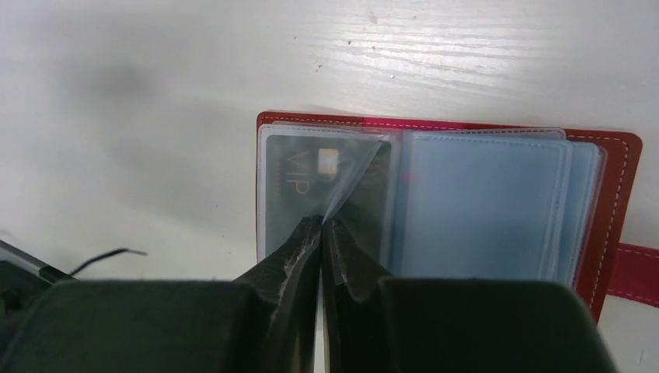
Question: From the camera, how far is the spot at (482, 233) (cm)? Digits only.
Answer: 13.8

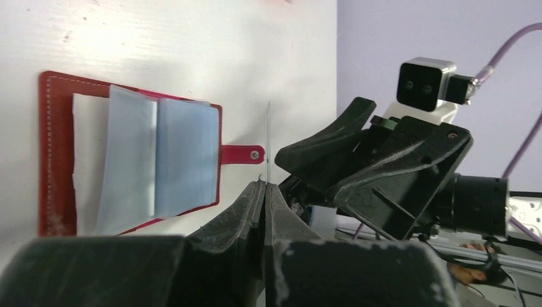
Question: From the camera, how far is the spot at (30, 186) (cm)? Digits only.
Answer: 14.7

